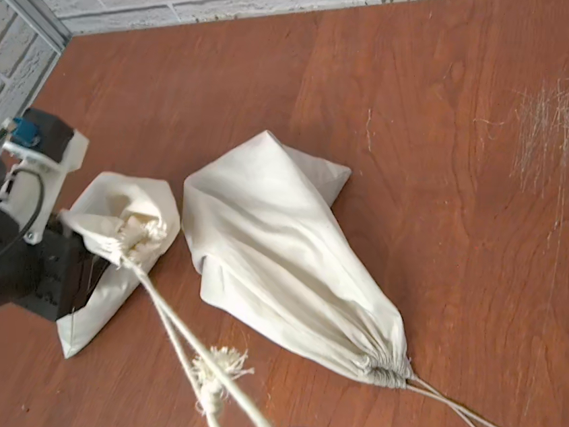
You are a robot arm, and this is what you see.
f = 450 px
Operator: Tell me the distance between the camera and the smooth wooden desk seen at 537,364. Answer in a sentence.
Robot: The photo places the smooth wooden desk seen at 537,364 at a depth of 13.2 in.
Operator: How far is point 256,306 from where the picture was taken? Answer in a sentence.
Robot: From where the picture was taken, point 256,306 is about 14.3 in away.
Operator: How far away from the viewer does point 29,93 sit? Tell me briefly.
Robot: Point 29,93 lies at roughly 33.7 in from the camera.
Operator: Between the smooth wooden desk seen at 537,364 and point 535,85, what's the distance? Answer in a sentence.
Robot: A straight line from the smooth wooden desk seen at 537,364 to point 535,85 would be 9.8 in long.
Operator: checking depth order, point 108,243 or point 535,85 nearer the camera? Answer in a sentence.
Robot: Between point 535,85 and point 108,243, the nearer to the camera turns out to be point 108,243.
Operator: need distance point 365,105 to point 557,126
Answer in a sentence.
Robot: Measured in 3D, the distance from point 365,105 to point 557,126 is 7.4 in.
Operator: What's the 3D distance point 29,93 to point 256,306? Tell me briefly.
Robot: Between point 29,93 and point 256,306, the distance is 28.8 in.
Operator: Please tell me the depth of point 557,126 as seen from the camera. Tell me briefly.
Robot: Point 557,126 sits 16.2 in from the camera.
